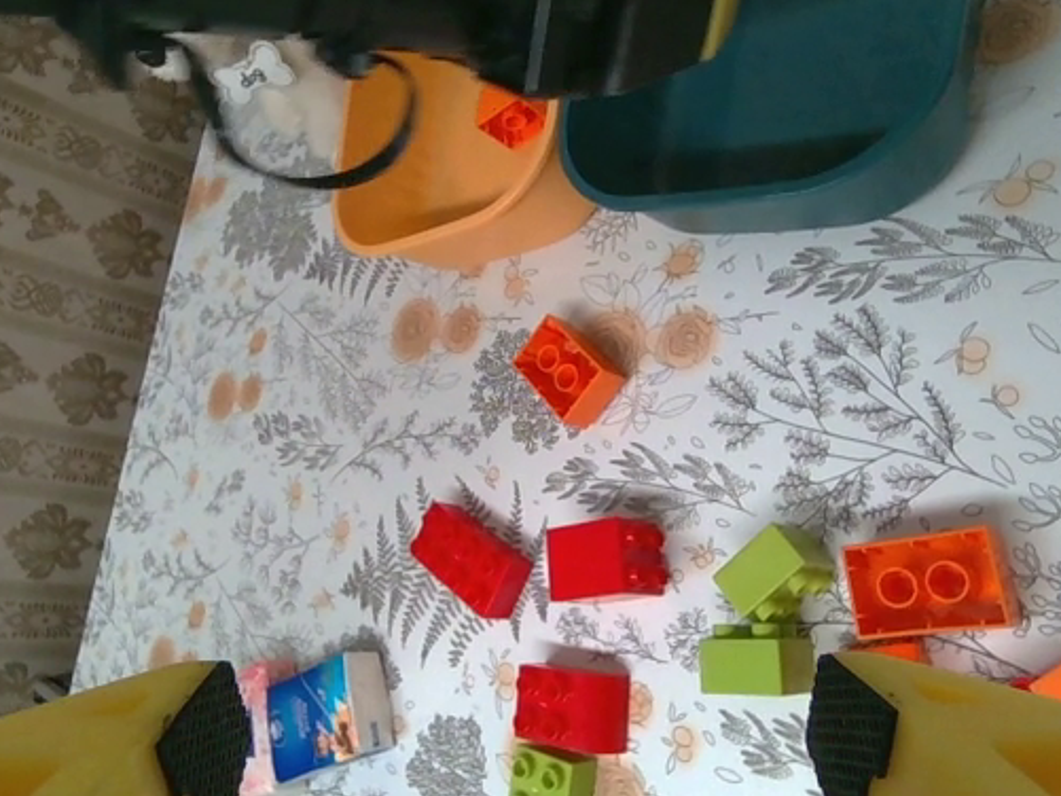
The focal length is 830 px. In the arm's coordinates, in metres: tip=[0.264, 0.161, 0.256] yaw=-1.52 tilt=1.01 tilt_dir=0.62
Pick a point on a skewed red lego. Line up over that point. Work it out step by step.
Skewed red lego: at (577, 710)
Spot straight below the gripper: (1010, 678)
Error right in the image ≈ -0.162 m
Error up in the image ≈ -0.010 m
Image right, in the arm's axes = (cos(yaw), sin(yaw)) = (cos(-1.52), sin(-1.52)) = (0.051, -0.999)
Image up, in the arm's axes = (-sin(yaw), cos(yaw)) = (0.999, 0.051)
Move = error right · image right + error up · image up = -0.162 · (0.051, -0.999) + (-0.010) · (0.999, 0.051) = (-0.018, 0.161) m
Goal = tip + move = (0.264, 0.161) + (-0.018, 0.161) = (0.246, 0.322) m
Distance to move = √((-0.018)² + 0.161²) = 0.162 m
Lined up before moving (within 0.02 m)? 0.162 ≥ 0.02, so no
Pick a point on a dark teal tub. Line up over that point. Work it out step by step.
Dark teal tub: at (824, 117)
Spot straight below the gripper: (1010, 678)
Error right in the image ≈ -0.025 m
Error up in the image ≈ 0.227 m
Image right, in the arm's axes = (cos(yaw), sin(yaw)) = (cos(-1.52), sin(-1.52)) = (0.051, -0.999)
Image up, in the arm's axes = (-sin(yaw), cos(yaw)) = (0.999, 0.051)
Move = error right · image right + error up · image up = -0.025 · (0.051, -0.999) + 0.227 · (0.999, 0.051) = (0.225, 0.037) m
Goal = tip + move = (0.264, 0.161) + (0.225, 0.037) = (0.489, 0.198) m
Distance to move = √(0.225² + 0.037²) = 0.228 m
Lined up before moving (within 0.02 m)? 0.228 ≥ 0.02, so no
